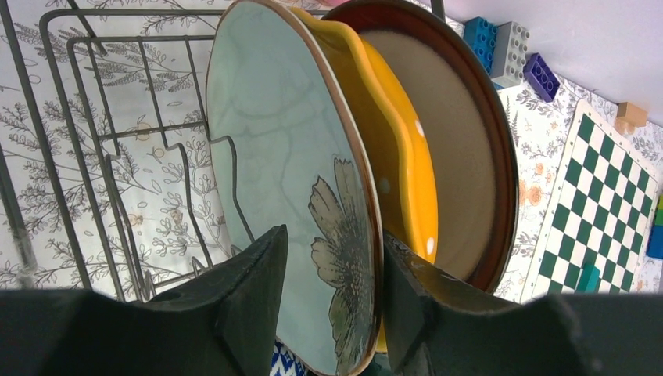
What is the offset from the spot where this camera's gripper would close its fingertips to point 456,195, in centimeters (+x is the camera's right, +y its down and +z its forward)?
(6.2, -1.7, 1.5)

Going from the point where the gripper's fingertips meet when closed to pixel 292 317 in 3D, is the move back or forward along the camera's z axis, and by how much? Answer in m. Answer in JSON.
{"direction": "forward", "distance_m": 0.042}

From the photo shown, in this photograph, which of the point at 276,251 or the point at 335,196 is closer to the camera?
the point at 276,251

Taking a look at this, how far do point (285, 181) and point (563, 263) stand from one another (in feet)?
1.740

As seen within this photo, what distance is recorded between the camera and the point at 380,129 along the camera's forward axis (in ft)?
0.418

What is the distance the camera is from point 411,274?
89mm

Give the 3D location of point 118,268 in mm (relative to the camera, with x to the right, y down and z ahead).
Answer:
(-161, 57, 250)

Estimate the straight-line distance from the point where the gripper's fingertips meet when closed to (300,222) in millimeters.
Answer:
27

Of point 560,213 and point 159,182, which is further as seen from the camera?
point 560,213

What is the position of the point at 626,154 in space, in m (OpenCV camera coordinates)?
(0.518, -0.065, 0.587)

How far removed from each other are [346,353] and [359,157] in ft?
0.298

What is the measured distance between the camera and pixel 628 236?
61.0 cm

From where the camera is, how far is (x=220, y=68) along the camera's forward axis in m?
0.194

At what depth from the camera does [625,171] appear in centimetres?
58.7

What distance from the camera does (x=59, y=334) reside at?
0.103 feet

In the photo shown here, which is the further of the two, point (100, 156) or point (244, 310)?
point (100, 156)

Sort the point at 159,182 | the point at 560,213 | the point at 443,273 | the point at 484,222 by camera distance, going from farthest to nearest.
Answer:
the point at 560,213, the point at 159,182, the point at 484,222, the point at 443,273

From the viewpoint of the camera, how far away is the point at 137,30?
24.5cm

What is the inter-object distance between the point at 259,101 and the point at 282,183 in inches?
1.70

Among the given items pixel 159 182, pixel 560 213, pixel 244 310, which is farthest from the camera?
pixel 560 213

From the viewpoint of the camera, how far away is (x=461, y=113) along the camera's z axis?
0.497 ft

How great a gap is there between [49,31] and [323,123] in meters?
0.223

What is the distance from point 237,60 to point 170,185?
134 mm

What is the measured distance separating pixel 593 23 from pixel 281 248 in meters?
0.434

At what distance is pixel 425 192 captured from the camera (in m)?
0.128

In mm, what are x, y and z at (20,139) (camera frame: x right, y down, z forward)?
(-206, -35, 220)

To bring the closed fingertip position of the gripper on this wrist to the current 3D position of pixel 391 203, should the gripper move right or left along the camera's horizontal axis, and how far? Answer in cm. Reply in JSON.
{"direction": "right", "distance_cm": 2.4}
